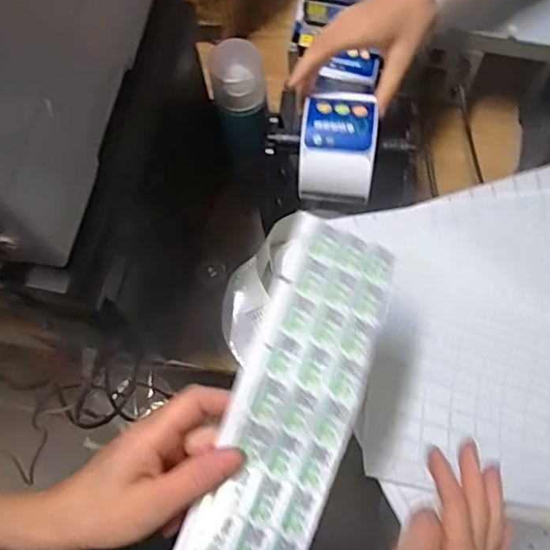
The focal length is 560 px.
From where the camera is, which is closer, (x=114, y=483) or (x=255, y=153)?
(x=114, y=483)

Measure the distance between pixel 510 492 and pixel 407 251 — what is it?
236 mm

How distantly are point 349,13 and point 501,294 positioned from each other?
29.2 cm

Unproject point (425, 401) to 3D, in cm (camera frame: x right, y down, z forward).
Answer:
(13.6, 11.4, 49.4)

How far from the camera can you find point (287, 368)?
1.104ft

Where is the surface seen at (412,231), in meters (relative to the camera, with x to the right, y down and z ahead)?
(0.130, -0.041, 0.523)

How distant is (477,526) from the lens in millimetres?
365

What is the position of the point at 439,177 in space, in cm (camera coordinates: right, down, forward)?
(19.9, -11.7, 67.0)

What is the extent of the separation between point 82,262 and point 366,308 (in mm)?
191

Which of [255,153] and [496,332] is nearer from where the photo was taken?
[496,332]

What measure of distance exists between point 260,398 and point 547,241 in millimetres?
344

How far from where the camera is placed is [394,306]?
1.654 ft

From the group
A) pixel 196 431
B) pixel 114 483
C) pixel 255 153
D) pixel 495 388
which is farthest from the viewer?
pixel 255 153

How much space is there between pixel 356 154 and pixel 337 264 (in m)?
0.16

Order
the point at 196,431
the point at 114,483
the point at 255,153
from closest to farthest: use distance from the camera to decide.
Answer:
1. the point at 114,483
2. the point at 196,431
3. the point at 255,153

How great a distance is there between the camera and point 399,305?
0.51 meters

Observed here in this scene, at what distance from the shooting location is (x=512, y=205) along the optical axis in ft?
1.70

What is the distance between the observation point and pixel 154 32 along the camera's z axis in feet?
1.40

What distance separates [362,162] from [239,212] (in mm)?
245

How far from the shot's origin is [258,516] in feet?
1.07

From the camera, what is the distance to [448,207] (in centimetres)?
52.5

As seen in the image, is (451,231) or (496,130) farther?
(496,130)

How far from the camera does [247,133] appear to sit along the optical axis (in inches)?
24.78
